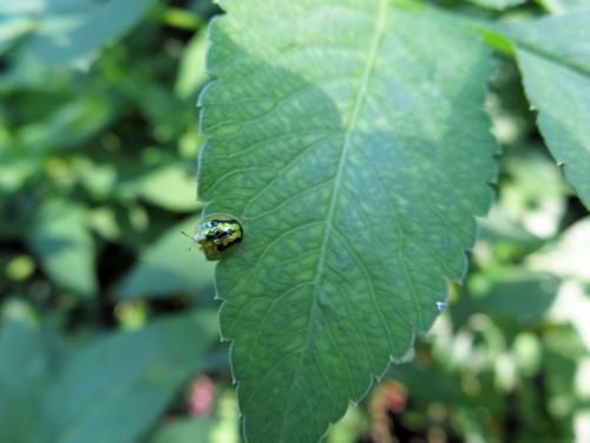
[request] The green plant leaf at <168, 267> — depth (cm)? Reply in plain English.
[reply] Seen from the camera, the green plant leaf at <168, 267> lies at a depth of 20.7 centimetres.
